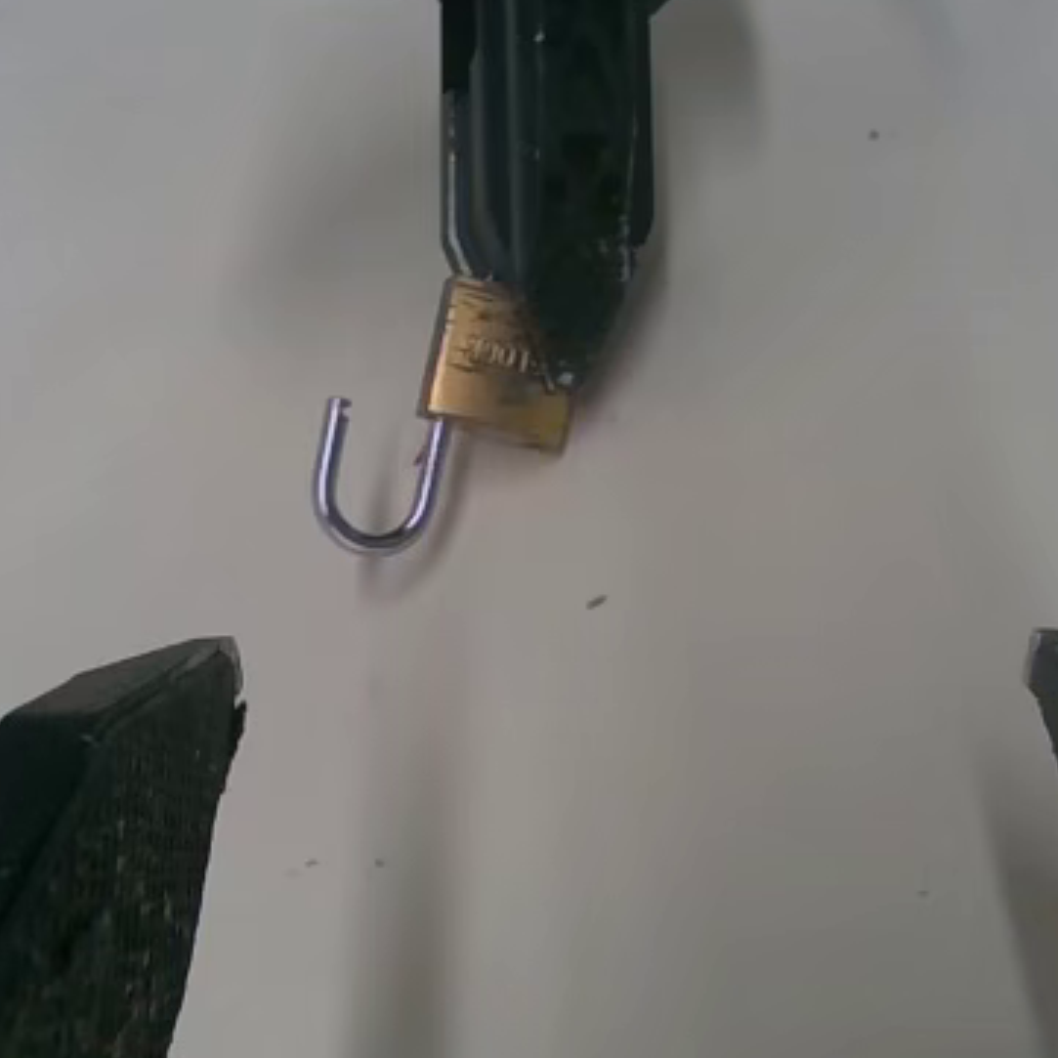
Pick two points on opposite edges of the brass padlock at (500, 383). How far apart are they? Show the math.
Physical span ≈ 2.0 cm
Endpoints: (490, 432), (518, 303)
Apparent span = √((518 − 490)² + (432 − 303)²) = 132 px
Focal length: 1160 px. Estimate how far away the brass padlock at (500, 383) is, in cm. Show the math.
Distance = focal length × physical span / apparent span = 1160 × 2.0 / 132 = 17.6 cm
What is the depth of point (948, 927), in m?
0.12
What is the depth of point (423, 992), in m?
0.15
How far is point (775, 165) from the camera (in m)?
0.19
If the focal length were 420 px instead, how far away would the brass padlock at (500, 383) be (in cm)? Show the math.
Distance = focal length × physical span / apparent span = 420 × 2.0 / 132 = 6.4 cm
